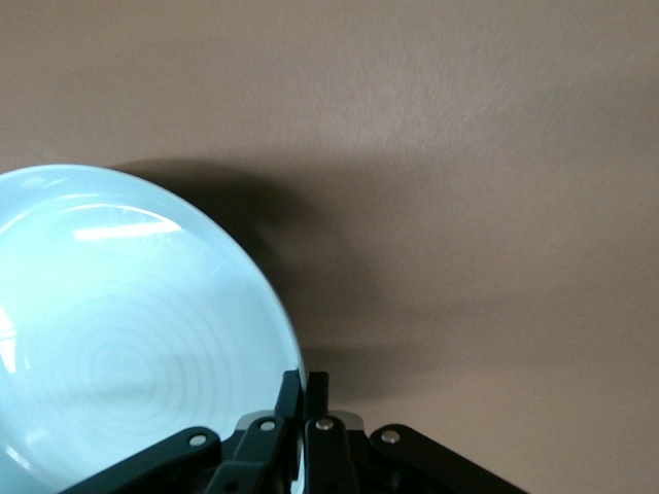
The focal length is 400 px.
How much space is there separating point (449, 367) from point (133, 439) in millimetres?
155

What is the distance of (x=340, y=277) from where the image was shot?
176 millimetres

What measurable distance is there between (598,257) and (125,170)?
0.206m

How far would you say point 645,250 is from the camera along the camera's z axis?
0.170 meters

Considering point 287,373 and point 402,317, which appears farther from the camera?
point 402,317

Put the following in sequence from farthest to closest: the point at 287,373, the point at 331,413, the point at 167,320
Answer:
the point at 167,320 > the point at 287,373 > the point at 331,413

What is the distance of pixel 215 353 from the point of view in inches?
6.96

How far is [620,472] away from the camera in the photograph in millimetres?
194

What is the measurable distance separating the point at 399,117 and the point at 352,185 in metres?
0.033

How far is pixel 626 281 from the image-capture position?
0.569 feet

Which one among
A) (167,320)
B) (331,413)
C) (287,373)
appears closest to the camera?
(331,413)

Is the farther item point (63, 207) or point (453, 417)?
point (453, 417)

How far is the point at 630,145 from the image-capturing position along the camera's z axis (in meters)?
0.161

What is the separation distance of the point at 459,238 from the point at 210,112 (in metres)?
0.116

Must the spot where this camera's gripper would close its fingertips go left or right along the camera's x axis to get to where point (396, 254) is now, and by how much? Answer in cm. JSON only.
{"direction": "right", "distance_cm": 3.9}

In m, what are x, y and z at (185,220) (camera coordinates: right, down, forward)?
(-0.060, -0.011, 0.163)

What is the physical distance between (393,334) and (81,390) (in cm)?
15.1

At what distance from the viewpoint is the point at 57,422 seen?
0.630 feet

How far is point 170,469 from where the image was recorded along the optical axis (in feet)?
0.322

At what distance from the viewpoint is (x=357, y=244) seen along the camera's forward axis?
0.173m

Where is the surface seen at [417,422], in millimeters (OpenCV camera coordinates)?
(41, 84, 191)

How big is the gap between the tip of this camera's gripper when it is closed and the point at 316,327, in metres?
0.030

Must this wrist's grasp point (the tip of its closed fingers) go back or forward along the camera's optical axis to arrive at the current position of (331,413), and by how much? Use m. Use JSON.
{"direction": "back", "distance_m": 0.031}

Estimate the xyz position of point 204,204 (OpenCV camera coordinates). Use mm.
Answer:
(-55, -19, 170)

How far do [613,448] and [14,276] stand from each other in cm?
29.1

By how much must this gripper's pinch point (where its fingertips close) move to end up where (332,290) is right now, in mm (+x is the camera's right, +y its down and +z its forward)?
(11, -41, 14)
